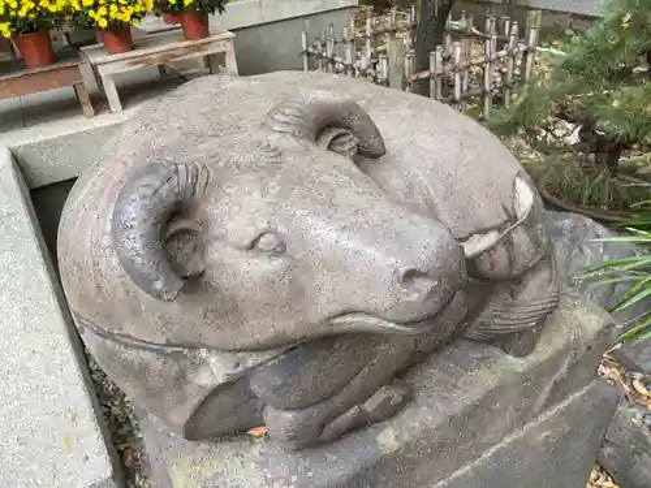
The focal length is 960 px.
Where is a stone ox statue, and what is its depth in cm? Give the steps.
Location: (297, 251)
Endpoints: (63, 275), (543, 228)
Size in pixels = sqrt((543 - 63)^2 + (275 - 228)^2) = 482 px
Physical size: about 94.4 cm
Distance from the camera = focal length * physical size / size in pixels = 960 * 94.4 / 482 = 188.0 cm
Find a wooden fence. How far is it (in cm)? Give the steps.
Location: (448, 68)
Endpoints: (305, 47), (531, 65)
Size in pixels = sqrt((531 - 305)^2 + (65 - 47)^2) = 227 px
Physical size: about 108.9 cm
Distance from the camera = focal length * physical size / size in pixels = 960 * 108.9 / 227 = 460.5 cm
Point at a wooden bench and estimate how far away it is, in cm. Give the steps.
Location: (156, 57)
Endpoints: (93, 69), (232, 43)
Size in pixels = sqrt((232 - 93)^2 + (69 - 43)^2) = 141 px
Physical size: about 53.6 cm
Distance from the camera = focal length * physical size / size in pixels = 960 * 53.6 / 141 = 364.9 cm
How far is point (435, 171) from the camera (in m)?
2.017
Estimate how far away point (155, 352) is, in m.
1.912
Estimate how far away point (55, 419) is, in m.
2.425
